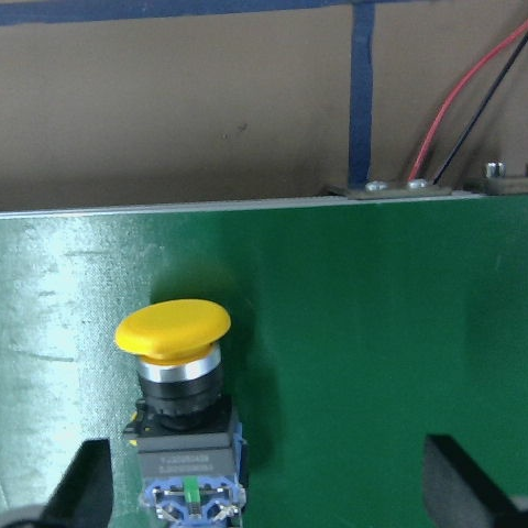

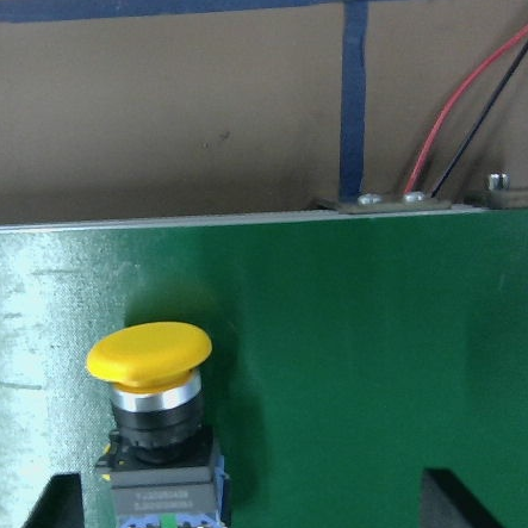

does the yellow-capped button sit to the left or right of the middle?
Left.
